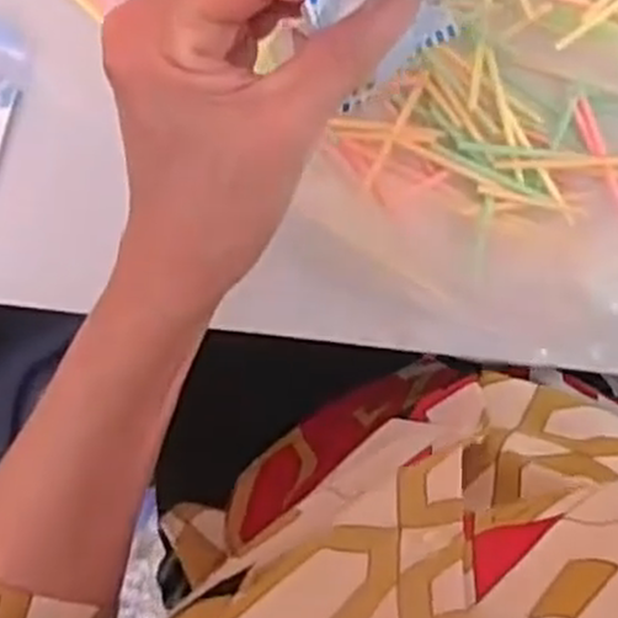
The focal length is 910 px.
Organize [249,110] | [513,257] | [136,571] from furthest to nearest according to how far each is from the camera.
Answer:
[136,571] > [513,257] > [249,110]

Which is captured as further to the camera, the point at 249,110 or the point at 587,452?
the point at 587,452

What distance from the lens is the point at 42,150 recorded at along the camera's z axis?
1.389 feet

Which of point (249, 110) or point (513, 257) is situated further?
point (513, 257)

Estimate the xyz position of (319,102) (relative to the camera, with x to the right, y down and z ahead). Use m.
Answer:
(0.003, -0.061, 0.267)

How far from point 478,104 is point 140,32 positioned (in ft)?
0.588

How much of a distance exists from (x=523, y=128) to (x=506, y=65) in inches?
1.15

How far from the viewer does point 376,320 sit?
41.2cm

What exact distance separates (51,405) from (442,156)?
19.0 centimetres

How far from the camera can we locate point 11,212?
1.400 feet

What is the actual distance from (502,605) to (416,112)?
212 mm

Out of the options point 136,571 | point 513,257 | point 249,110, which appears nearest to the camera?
point 249,110

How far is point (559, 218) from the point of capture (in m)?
0.394

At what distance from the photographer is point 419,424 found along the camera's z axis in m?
0.409

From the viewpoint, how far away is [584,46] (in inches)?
14.90

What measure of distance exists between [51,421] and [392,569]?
0.123 m

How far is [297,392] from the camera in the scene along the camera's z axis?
57.8 centimetres

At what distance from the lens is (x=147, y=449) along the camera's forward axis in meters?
0.331

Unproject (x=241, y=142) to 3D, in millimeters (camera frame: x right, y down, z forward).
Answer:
(-19, -49, 265)

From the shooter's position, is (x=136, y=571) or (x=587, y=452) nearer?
(x=587, y=452)

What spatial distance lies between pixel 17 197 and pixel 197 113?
0.193 metres

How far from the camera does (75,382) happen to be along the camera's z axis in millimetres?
317

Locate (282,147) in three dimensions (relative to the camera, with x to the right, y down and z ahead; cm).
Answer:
(-0.8, -4.8, 27.0)
